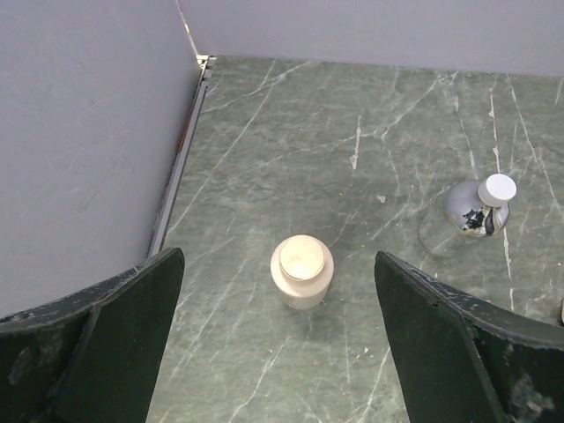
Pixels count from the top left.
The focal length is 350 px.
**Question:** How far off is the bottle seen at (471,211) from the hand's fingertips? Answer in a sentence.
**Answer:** The straight-line distance between the gripper tips and the bottle seen at (471,211) is 318 millimetres.

